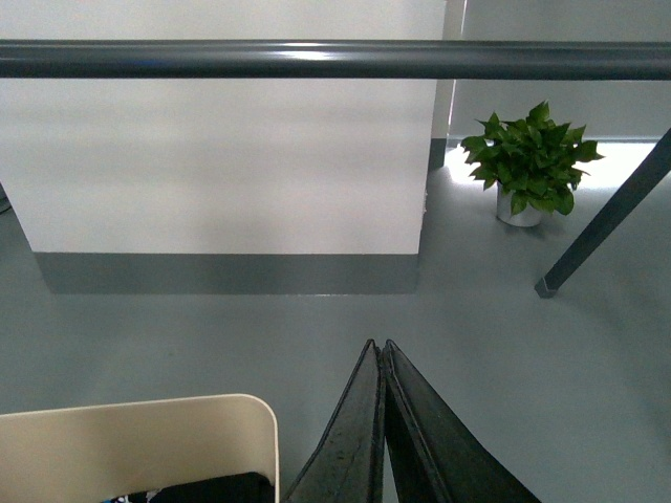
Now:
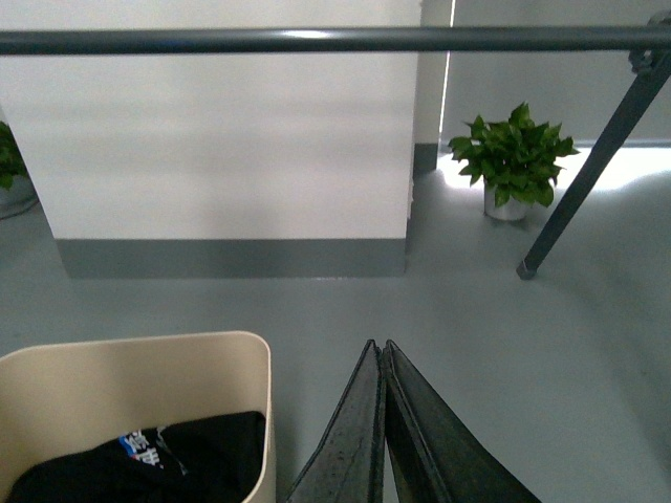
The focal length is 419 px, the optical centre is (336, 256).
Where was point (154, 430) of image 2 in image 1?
[143, 495]
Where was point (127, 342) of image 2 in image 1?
[110, 408]
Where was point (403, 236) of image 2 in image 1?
[415, 251]
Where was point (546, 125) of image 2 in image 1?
[568, 125]
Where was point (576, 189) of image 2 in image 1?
[613, 211]
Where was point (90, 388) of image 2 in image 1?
[69, 455]
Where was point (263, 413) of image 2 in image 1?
[269, 479]
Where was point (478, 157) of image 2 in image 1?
[493, 160]
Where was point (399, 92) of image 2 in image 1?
[419, 99]
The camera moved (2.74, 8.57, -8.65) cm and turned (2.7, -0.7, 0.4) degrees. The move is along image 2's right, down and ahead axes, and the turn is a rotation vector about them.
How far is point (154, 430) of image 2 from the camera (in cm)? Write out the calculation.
In image 1: (143, 495)
Lens distortion: small
Without the rotation = (143, 495) rotated by (-2.7, 0.7, -0.4) degrees = (146, 522)
Shift in y = 522 − 430 = 92 px
Pixels from centre = 522 − 256 = 266 px
Depth = (focal length × move down − pixels from centre × move ahead) ÷ shift = (419 × 8.57 − 266 × (-8.65)) ÷ 92 = (3590.83 − (-2300.9)) ÷ 92 = 5891.73 ÷ 92 = 64.0 cm
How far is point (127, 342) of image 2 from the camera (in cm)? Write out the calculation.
In image 1: (110, 408)
Lens distortion: small
Without the rotation = (110, 408) rotated by (-2.7, 0.7, -0.4) degrees = (114, 431)
Shift in y = 431 − 342 = 89 px
Pixels from centre = 431 − 256 = 175 px
Depth = (focal length × move down − pixels from centre × move ahead) ÷ shift = (419 × 8.57 − 175 × (-8.65)) ÷ 89 = (3590.83 − (-1513.75)) ÷ 89 = 5104.58 ÷ 89 = 57.4 cm
